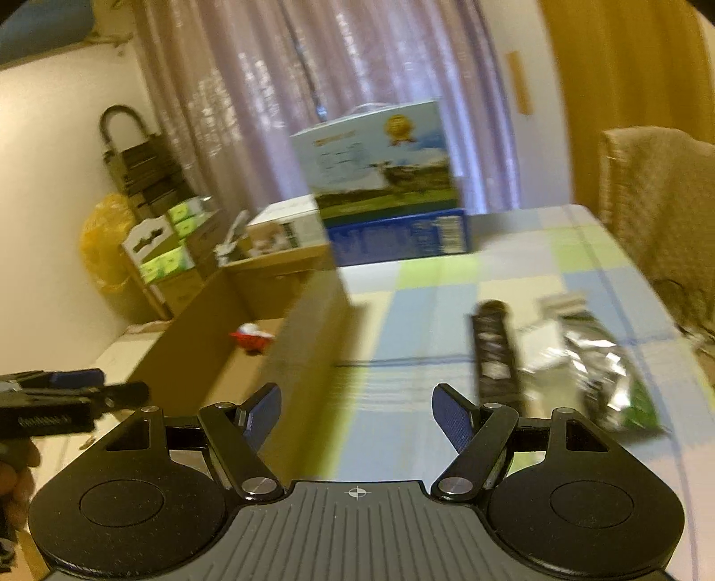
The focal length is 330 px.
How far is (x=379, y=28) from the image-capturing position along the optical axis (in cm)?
111.5

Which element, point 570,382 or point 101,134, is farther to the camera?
point 101,134

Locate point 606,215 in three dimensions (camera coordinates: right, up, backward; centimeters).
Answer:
(59.7, 22.4, -61.3)

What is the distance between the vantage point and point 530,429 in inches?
3.14

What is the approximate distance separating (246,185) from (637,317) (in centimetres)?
189.5

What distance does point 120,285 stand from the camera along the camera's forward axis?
53.26 inches

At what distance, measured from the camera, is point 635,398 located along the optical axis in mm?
235

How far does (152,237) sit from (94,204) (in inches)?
17.95

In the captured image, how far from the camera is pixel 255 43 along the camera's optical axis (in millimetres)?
1232

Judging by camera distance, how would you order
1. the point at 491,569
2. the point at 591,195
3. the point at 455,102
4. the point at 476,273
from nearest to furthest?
the point at 491,569
the point at 476,273
the point at 591,195
the point at 455,102

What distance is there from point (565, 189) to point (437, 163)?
42.7 centimetres

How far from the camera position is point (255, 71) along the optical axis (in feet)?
4.384

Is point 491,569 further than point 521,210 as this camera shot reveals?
No

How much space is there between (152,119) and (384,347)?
7.194ft

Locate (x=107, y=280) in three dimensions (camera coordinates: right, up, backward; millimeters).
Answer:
(-1239, 141, -1321)

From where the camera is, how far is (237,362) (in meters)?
0.536

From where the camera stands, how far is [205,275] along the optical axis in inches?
49.69

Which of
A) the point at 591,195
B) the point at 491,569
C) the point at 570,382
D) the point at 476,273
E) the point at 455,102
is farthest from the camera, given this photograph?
the point at 455,102

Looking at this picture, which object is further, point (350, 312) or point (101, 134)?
point (101, 134)

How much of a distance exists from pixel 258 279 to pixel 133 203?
4.933 ft

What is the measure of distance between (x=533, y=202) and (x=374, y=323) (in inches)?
39.33

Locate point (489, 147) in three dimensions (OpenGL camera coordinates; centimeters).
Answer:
(60.1, 73.0, -130.6)

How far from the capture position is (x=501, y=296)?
484 millimetres
